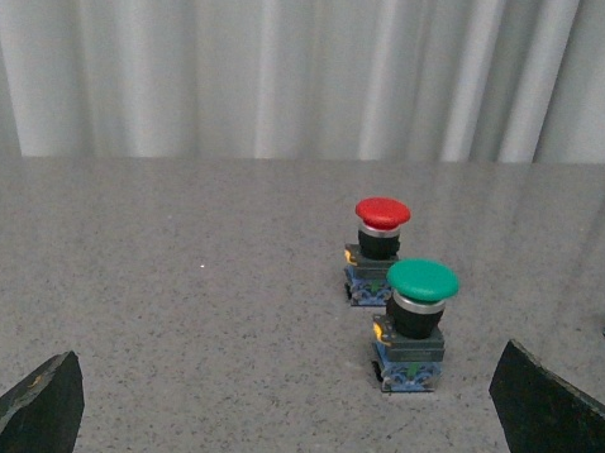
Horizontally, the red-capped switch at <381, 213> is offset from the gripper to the right.
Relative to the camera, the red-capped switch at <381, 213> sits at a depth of 13.7 inches.
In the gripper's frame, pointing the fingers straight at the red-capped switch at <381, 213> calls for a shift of 3.7 inches to the right and 3.1 inches down.
